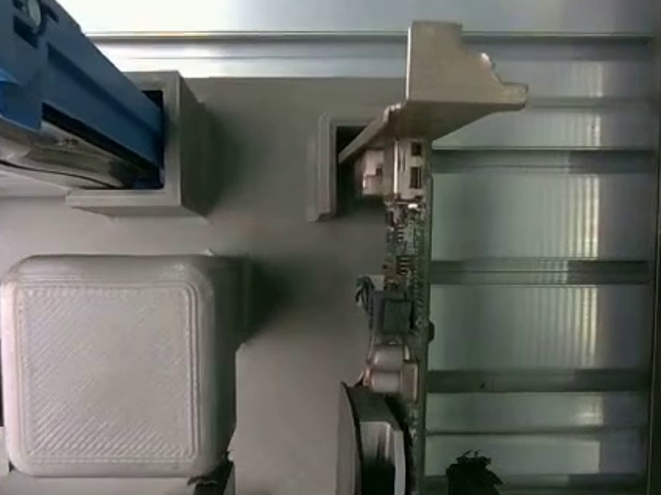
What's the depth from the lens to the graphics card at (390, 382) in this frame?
14.6 centimeters.
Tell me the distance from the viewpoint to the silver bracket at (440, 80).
9.6 centimeters.
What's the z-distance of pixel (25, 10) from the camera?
9.0 centimeters.
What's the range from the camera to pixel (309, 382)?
21.5 centimeters.
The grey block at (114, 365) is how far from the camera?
7.4 centimeters.
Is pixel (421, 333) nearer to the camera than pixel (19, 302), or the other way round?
Pixel (19, 302).
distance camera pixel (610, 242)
22.1 centimeters.
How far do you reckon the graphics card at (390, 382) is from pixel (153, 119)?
9.4 centimeters.
